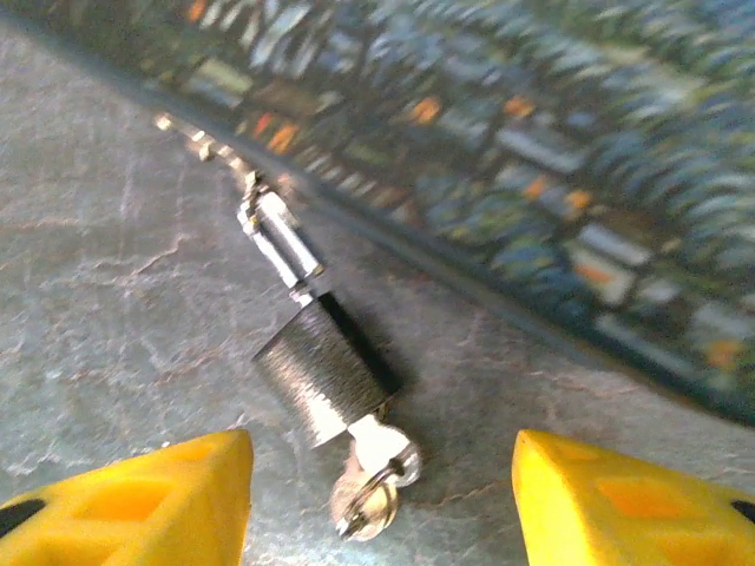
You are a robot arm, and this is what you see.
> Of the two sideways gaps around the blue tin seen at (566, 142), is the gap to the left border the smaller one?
no
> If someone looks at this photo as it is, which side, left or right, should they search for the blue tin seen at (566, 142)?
right
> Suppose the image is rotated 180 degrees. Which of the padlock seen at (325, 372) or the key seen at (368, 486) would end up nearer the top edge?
the key
